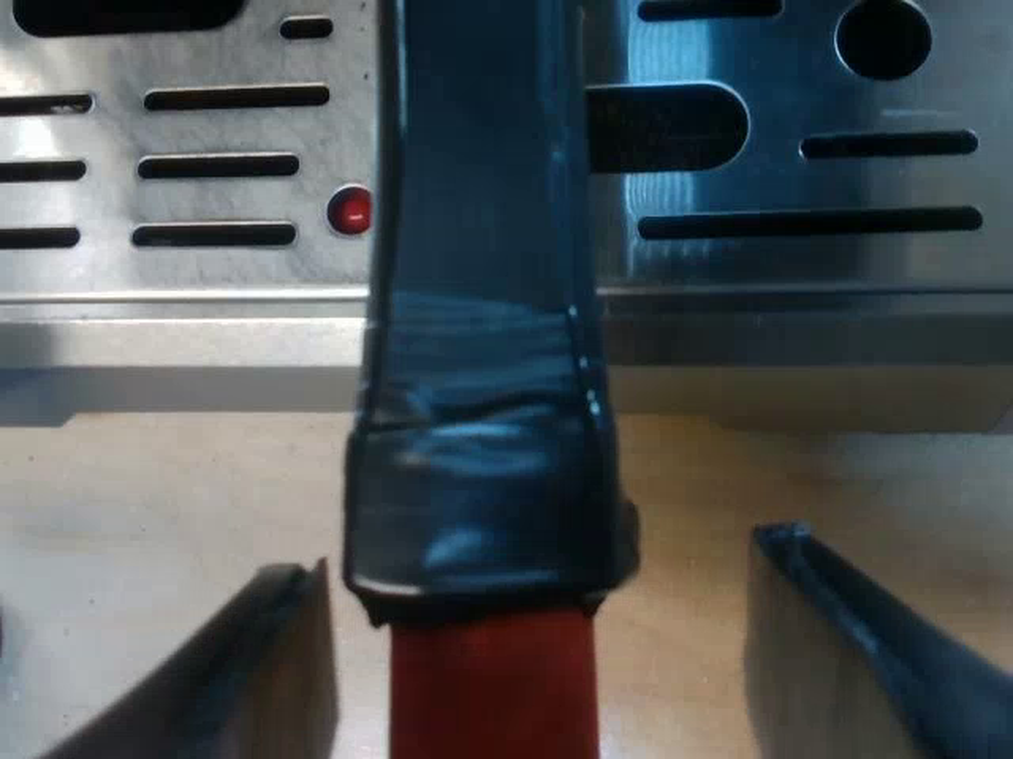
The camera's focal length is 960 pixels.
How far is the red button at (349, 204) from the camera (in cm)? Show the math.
True span ≈ 1.0 cm
Opposite edges: (349, 187), (349, 234)
Apparent span = 234 - 187 = 47 px
Depth = focal length × true span / apparent span = 960 × 1.0 / 47 = 20.4 cm
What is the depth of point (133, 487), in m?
0.263
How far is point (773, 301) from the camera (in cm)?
19.3
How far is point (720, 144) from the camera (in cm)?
20.1
